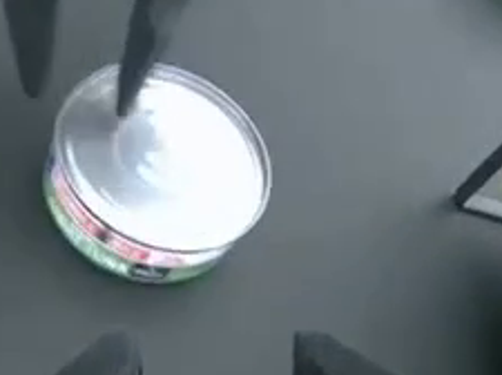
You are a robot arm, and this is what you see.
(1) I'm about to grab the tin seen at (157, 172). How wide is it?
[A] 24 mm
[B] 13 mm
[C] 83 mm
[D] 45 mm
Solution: C
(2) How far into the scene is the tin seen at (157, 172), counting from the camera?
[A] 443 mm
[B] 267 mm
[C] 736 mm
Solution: B
